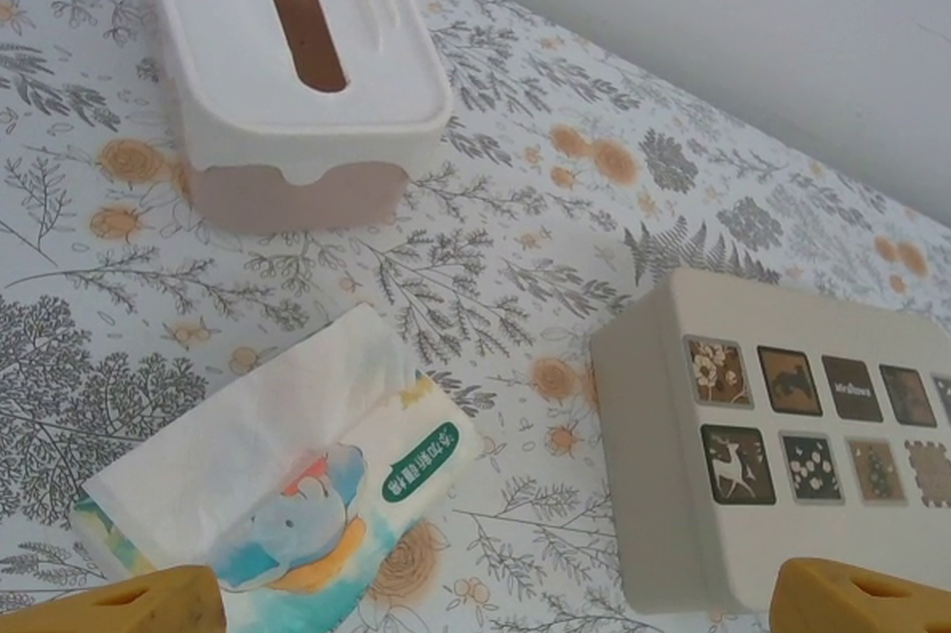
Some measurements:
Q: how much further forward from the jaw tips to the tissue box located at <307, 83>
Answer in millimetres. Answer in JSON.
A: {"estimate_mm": 248}
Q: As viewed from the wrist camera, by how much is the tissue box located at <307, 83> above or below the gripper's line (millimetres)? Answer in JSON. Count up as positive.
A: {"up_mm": 63}
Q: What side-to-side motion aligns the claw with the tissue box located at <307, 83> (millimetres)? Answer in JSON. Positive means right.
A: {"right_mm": -87}
